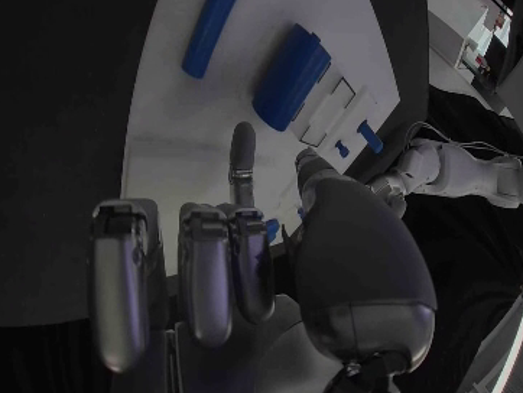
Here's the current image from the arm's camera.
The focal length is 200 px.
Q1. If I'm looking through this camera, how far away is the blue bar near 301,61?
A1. Approximately 4.7 inches

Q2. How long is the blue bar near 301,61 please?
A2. Approximately 2.4 inches

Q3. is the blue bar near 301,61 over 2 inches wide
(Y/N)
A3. N

